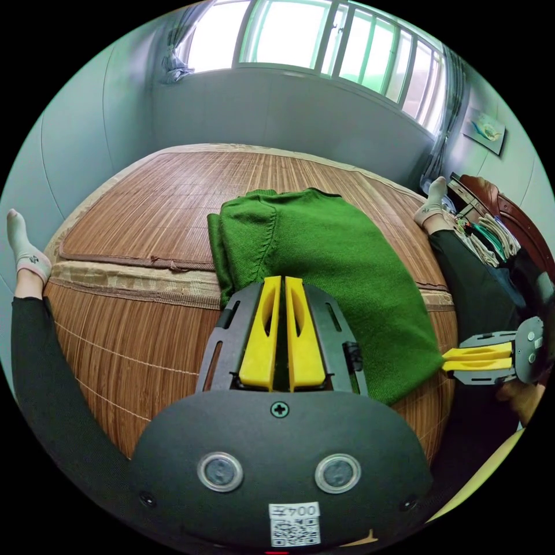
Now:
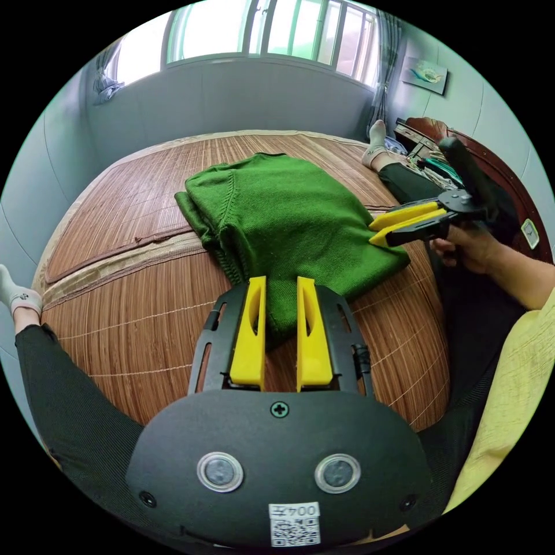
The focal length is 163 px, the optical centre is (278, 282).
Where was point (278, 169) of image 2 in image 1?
[331, 219]
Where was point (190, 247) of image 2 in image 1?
[206, 298]
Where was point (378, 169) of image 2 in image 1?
[430, 232]
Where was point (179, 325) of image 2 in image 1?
[173, 387]
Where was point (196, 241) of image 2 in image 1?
[215, 290]
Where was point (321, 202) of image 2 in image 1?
[372, 283]
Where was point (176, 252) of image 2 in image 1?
[189, 298]
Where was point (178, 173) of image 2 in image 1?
[221, 184]
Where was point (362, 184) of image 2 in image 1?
[412, 249]
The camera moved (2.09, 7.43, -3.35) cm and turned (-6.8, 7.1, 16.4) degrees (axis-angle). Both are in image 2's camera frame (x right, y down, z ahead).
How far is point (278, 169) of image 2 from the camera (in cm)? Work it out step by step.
Match in image 1: (331, 219)
Lens distortion: too large to triangulate
Estimated depth ~ 28.6 cm
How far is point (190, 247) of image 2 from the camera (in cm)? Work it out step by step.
Match in image 1: (206, 298)
Lens distortion: too large to triangulate
Estimated depth ~ 21.0 cm
